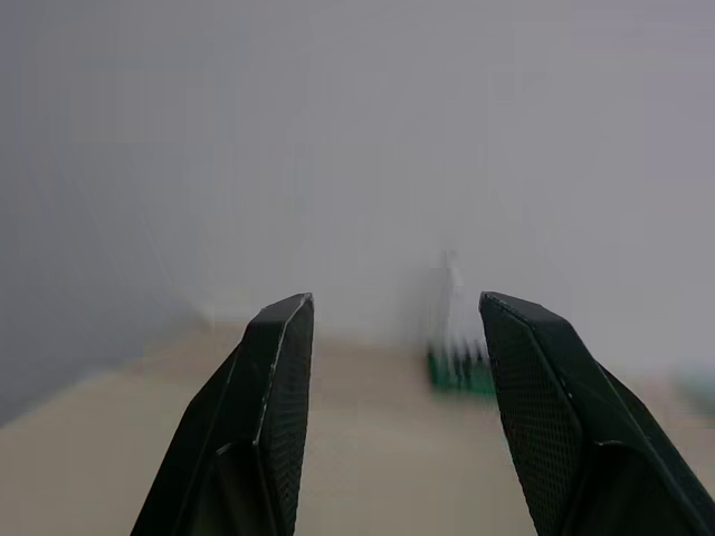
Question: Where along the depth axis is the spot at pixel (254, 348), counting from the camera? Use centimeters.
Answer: 7.2cm

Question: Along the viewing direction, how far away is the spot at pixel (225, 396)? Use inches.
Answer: 2.6in

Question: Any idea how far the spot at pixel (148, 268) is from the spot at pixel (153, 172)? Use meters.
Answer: 0.171m

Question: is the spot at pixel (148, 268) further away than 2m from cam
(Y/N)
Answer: N

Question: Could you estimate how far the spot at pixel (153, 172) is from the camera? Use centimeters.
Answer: 77.1cm

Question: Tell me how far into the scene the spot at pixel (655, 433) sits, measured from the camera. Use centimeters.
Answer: 6.0cm

